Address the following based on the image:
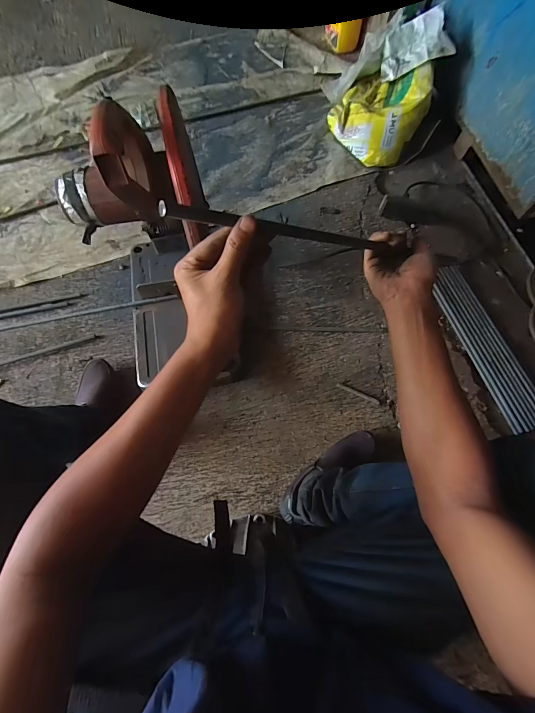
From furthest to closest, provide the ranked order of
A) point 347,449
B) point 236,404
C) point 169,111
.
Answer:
1. point 236,404
2. point 347,449
3. point 169,111

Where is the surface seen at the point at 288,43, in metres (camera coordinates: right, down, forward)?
(0.093, -1.377, 1.451)

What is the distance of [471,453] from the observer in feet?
1.172

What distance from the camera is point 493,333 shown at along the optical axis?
89.4 centimetres

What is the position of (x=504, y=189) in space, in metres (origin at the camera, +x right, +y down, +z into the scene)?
(0.777, -0.548, 1.079)

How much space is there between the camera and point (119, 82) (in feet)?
4.346

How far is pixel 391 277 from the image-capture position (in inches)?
16.38

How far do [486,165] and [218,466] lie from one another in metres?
1.309

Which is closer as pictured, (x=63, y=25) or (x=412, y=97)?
(x=412, y=97)

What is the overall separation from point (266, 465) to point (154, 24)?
6.529 ft

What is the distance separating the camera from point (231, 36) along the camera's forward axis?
1487 millimetres

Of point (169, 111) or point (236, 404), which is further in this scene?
point (236, 404)

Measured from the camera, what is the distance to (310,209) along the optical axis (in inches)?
43.79

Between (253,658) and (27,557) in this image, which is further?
(253,658)

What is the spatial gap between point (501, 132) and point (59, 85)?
163.0 centimetres

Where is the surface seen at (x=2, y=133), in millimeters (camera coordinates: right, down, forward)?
(-989, -832, 1229)

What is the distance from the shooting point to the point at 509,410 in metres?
0.852

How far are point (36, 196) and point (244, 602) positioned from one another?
1.350 meters

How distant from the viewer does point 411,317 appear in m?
0.399

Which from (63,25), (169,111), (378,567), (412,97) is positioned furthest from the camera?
(63,25)

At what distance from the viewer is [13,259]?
101.6 centimetres

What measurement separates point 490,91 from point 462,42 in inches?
9.08

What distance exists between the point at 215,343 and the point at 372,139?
1218 millimetres
